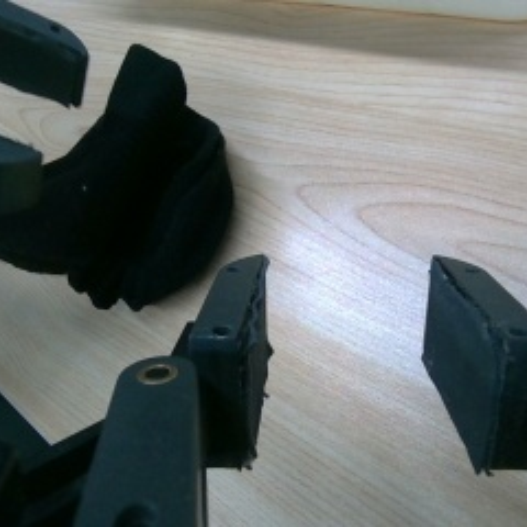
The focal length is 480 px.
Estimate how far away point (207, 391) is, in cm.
7.0
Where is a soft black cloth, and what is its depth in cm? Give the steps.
Position in the image: (124, 225)
Edges: (49, 272), (207, 119)
Span in the image = √((207 − 49)² + (272 − 119)²) = 220 px
Actual span ≈ 8.5 cm
Depth = focal length × actual span / span in the image = 480 × 8.5 / 220 = 18.5 cm
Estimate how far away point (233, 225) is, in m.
0.20
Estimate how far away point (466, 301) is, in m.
0.08
